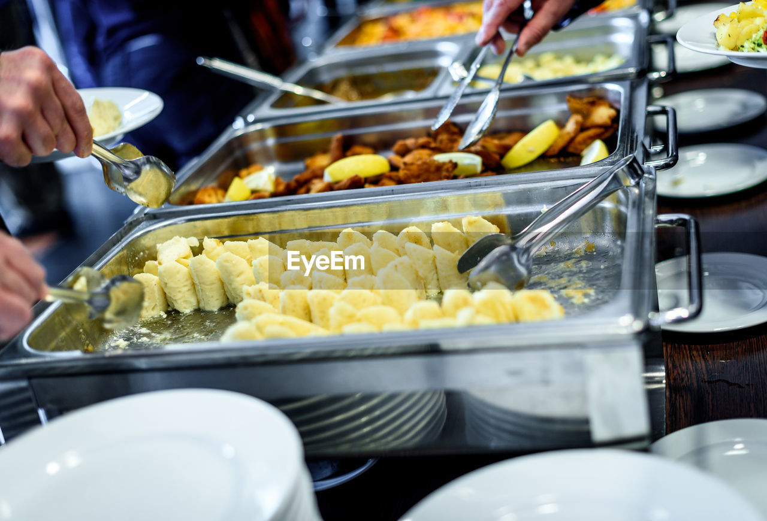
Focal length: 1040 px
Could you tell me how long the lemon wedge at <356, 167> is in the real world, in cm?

7.2 cm

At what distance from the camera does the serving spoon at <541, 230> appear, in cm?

85.0 cm

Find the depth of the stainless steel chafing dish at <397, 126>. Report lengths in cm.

124.5 cm

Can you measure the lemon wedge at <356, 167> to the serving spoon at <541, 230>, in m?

0.350 m

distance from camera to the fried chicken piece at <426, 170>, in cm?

106.3 cm

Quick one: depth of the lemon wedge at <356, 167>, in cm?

115.1 cm

